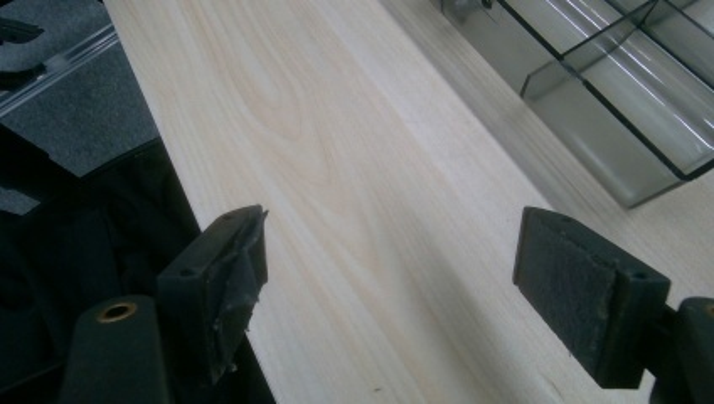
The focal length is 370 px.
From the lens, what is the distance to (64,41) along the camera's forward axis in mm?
1137

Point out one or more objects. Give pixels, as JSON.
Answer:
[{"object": "box", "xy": [607, 101]}]

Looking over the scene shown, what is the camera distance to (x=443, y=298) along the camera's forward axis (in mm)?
149

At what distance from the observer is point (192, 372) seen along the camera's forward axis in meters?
0.066

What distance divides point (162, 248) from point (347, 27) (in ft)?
0.693

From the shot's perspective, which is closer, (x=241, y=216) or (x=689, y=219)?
(x=241, y=216)

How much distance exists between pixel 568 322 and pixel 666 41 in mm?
157

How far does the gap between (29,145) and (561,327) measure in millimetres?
527

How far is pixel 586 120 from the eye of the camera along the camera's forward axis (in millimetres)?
144

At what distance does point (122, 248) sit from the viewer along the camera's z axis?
0.926ft

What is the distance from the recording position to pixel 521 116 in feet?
0.542

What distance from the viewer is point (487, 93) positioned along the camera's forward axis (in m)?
0.171

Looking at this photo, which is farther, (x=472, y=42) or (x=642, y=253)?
(x=472, y=42)

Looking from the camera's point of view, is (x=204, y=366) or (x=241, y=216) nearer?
(x=204, y=366)

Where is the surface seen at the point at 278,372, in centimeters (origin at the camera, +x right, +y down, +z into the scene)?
(-3.2, 7.1, 15.1)

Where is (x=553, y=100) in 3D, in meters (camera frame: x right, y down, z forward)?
(0.086, -0.045, 0.160)

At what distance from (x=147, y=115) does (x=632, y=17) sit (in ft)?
3.607

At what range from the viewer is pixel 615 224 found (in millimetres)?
145
